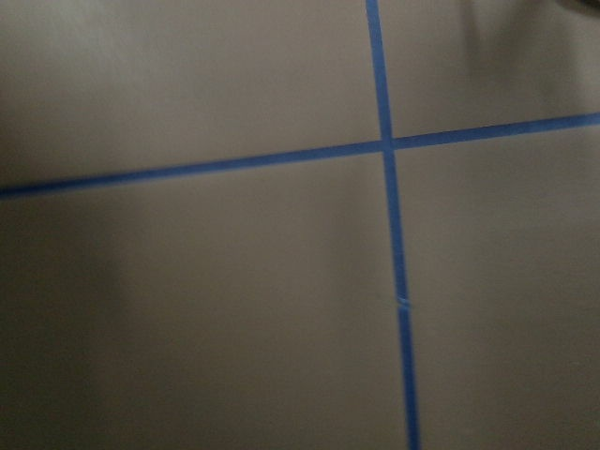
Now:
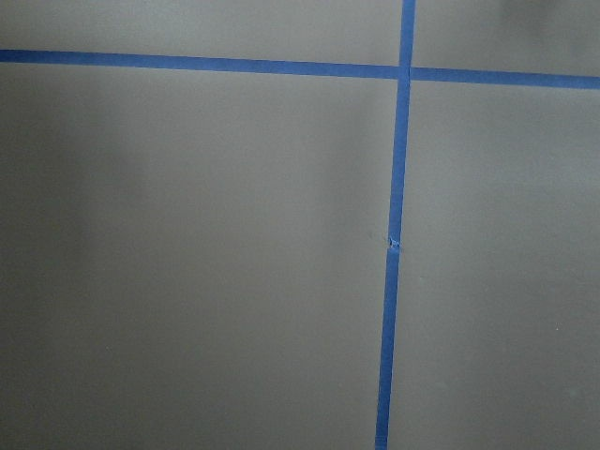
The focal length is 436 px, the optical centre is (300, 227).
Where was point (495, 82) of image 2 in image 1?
[473, 138]
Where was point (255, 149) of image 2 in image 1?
[262, 233]
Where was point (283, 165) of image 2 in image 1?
[289, 243]
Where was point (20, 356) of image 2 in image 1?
out of view
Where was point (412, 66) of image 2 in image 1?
[394, 137]
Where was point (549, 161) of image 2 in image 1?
[539, 204]
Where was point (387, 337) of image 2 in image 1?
[410, 391]
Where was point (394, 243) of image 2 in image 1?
[402, 301]
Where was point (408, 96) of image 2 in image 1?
[393, 164]
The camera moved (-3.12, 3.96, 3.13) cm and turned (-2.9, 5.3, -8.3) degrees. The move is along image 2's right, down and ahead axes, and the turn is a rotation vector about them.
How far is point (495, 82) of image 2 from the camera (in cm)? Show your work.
Same point in image 1: (473, 138)
Lens distortion: small
With the camera's turn undone = (473, 138) rotated by (2.9, -5.3, 8.3) degrees = (442, 141)
Parallax in y = 141 − 82 = 59 px
Pixels from centre = 141 − 227 = -86 px
Depth = (focal length × move down − pixels from centre × move ahead) / parallax = (436 × 3.96 − (-86) × 3.13) / 59 = (1726.56 − (-269.18)) / 59 = 1995.74 / 59 = 33.8 cm
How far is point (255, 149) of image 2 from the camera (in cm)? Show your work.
Same point in image 1: (262, 233)
Lens distortion: small
With the camera's turn undone = (262, 233) rotated by (2.9, -5.3, 8.3) degrees = (222, 202)
Parallax in y = 202 − 149 = 53 px
Pixels from centre = 202 − 227 = -25 px
Depth = (focal length × move down − pixels from centre × move ahead) / parallax = (436 × 3.96 − (-25) × 3.13) / 53 = (1726.56 − (-78.25)) / 53 = 1804.81 / 53 = 34.1 cm
